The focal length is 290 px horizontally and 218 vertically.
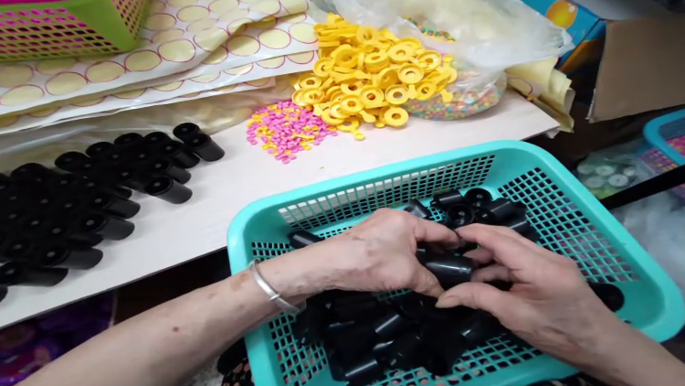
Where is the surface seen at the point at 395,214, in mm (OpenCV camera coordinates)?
(38, 20, 203)

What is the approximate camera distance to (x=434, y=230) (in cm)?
21.2

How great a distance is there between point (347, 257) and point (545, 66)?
39.4 cm

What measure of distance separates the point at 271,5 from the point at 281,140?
0.757ft

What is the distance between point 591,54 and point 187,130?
0.560 meters

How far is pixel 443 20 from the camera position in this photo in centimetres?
39.5

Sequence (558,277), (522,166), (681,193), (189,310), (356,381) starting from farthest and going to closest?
(681,193) → (522,166) → (356,381) → (189,310) → (558,277)

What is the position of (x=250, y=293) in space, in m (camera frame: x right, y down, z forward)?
(-0.057, 0.084, 0.194)

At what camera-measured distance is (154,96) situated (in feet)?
1.188

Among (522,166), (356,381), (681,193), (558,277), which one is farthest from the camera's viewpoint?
(681,193)

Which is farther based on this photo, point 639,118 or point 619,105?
point 639,118

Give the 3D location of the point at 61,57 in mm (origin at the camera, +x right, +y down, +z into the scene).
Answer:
(-318, -205, 351)

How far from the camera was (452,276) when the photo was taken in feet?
0.716

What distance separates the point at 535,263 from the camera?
172 mm

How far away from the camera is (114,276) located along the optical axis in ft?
1.083

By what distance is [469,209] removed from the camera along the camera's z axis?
1.108 feet

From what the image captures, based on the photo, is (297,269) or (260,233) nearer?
(297,269)

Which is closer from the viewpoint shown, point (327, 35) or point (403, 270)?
point (403, 270)

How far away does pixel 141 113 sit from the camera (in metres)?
0.385

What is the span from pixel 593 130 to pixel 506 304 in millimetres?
538

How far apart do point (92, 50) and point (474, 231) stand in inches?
18.63

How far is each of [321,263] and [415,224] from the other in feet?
0.236

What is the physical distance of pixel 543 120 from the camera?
0.366 metres
